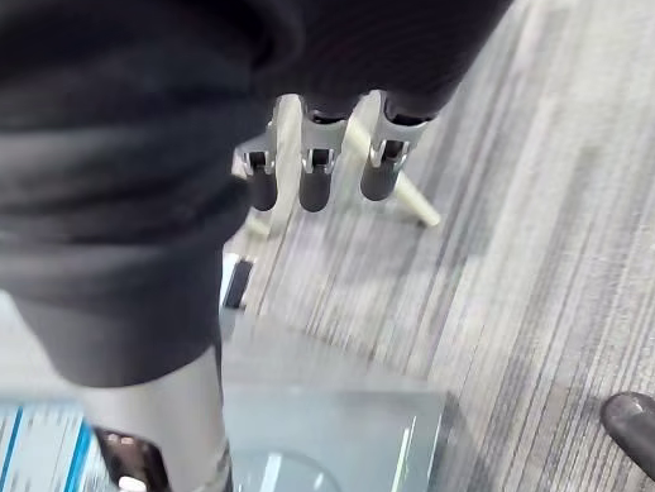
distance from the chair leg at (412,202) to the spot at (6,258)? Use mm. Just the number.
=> 684
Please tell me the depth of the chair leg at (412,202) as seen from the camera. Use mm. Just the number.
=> 702
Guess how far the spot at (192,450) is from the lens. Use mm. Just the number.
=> 71
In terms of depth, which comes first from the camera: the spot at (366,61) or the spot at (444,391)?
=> spot at (366,61)
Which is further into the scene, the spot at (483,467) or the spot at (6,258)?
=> spot at (483,467)
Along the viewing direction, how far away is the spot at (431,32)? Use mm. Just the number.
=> 71
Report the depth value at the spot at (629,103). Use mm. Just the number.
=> 583
